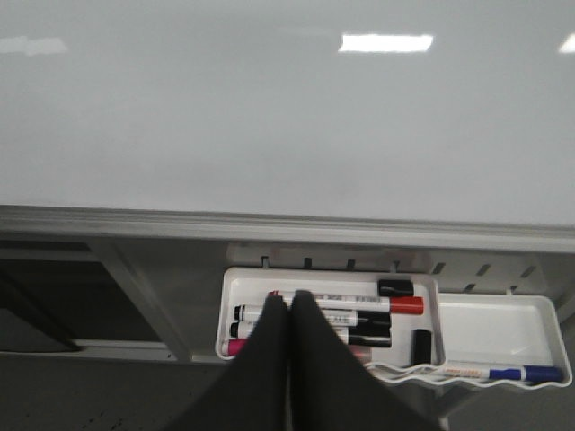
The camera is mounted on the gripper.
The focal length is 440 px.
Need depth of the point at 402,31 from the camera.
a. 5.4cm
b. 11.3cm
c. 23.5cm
c

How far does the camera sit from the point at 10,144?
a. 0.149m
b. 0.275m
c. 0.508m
b

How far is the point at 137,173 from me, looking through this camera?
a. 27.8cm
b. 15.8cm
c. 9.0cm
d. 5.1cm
a

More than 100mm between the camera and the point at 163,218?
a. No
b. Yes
b

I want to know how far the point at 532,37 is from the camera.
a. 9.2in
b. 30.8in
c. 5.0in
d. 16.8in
a

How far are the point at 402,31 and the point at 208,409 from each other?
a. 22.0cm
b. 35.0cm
a

